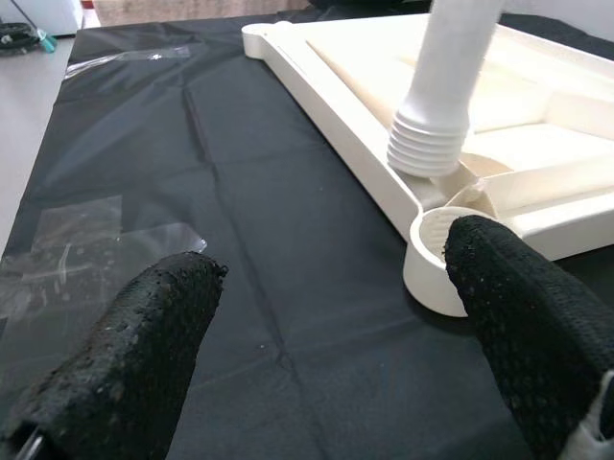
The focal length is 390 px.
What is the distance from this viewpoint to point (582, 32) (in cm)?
66.2

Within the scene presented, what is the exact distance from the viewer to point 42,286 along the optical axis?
0.227 m

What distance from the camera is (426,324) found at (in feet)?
0.686

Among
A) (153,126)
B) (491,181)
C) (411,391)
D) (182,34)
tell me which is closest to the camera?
(411,391)

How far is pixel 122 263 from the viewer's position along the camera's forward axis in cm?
24.2

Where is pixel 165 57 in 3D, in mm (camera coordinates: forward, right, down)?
(546, -207, -245)

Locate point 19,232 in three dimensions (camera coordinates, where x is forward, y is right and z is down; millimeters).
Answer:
(264, -201, 2)

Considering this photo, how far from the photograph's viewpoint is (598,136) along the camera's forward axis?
365 millimetres

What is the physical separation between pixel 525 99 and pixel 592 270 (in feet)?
0.688

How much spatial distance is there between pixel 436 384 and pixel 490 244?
124 millimetres

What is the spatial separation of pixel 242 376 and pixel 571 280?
154 mm

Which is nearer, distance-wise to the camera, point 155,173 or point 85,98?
point 155,173

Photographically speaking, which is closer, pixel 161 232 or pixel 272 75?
pixel 161 232

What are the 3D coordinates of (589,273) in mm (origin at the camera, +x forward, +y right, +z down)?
(232, 166, 26)

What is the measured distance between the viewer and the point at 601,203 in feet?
0.755

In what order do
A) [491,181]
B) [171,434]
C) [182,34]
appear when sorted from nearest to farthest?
[171,434] < [491,181] < [182,34]

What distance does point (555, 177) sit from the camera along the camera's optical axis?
9.66 inches

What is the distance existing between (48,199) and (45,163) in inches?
2.44

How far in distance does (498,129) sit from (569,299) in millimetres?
353

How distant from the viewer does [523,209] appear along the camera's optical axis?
9.50 inches

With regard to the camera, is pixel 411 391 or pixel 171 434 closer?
pixel 171 434

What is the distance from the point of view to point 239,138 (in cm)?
36.7

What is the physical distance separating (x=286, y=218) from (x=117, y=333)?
0.216 meters
